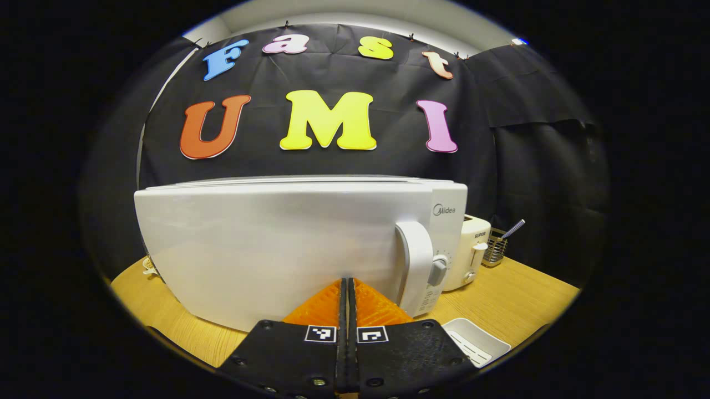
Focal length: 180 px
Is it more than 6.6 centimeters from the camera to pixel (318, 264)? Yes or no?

yes

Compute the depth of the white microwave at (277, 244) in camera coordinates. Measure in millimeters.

125 millimeters

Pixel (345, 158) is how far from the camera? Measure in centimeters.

60.3 centimeters

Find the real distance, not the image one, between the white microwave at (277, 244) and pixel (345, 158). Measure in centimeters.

52.4 centimeters

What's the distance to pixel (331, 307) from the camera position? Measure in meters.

0.095 meters

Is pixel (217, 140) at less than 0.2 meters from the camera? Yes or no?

no

